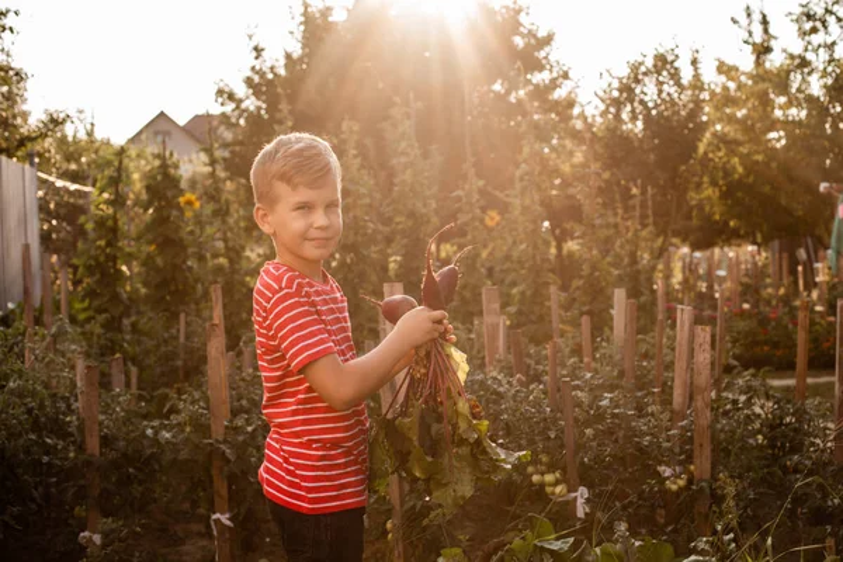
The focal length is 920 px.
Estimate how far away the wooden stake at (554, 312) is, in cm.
588.3
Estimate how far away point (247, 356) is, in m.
4.92
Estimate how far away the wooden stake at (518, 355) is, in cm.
429.7
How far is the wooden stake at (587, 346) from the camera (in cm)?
496.5
